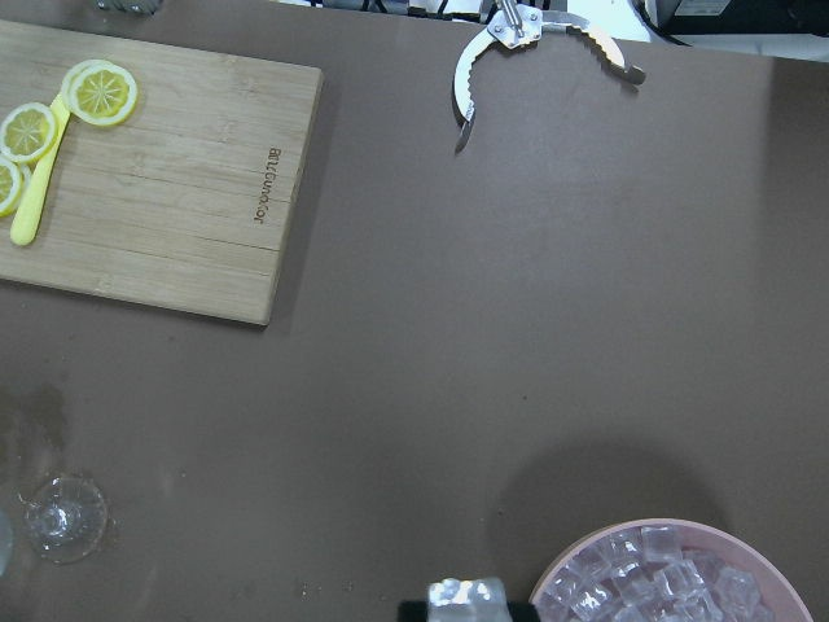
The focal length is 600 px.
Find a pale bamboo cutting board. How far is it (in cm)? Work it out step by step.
Pixel: (170, 156)
Endpoints: (122, 298), (162, 46)
Apparent span = √((162 - 122)² + (298 - 46)²) = 255 px
Real span ≈ 23.9 cm
Distance = focal length · real span / apparent span = 600 · 23.9 / 255 = 56.2 cm
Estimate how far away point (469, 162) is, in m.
0.543
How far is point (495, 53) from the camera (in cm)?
56.0
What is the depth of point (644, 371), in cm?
50.6
